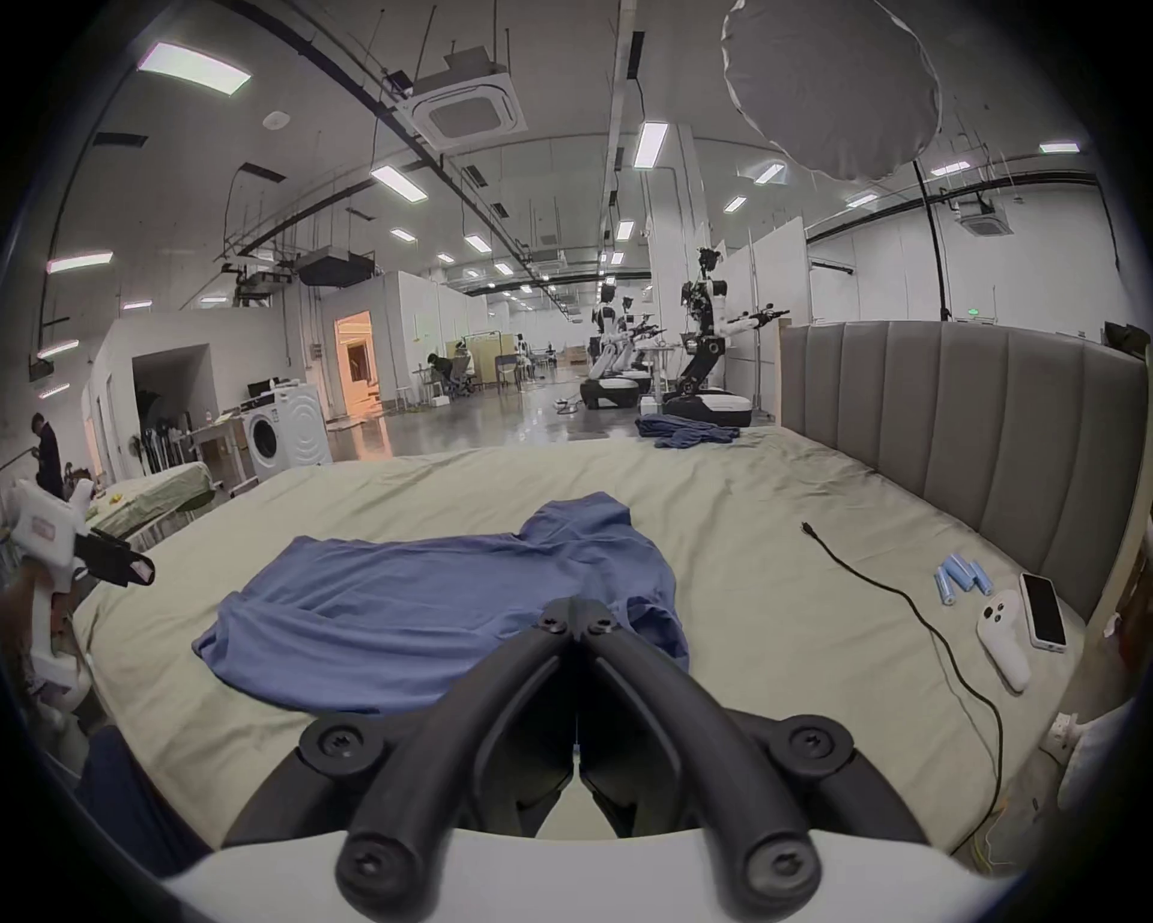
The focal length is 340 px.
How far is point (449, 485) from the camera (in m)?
0.80
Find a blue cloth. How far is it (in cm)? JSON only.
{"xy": [678, 434], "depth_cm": 101.0}
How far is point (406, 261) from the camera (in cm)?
659.5
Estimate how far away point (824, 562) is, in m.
0.38
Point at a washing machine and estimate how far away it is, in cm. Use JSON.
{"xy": [286, 434], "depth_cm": 218.9}
